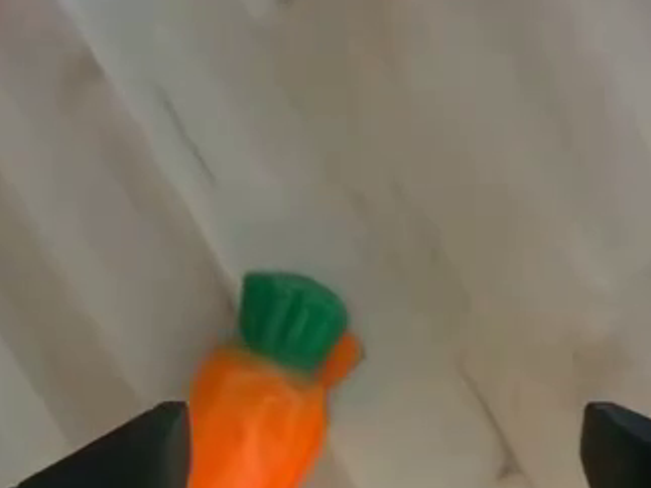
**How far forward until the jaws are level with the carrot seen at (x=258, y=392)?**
about 55 mm

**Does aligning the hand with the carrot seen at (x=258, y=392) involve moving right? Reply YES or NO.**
NO

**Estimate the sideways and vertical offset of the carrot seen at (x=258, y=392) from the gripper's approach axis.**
left 32 mm and down 21 mm

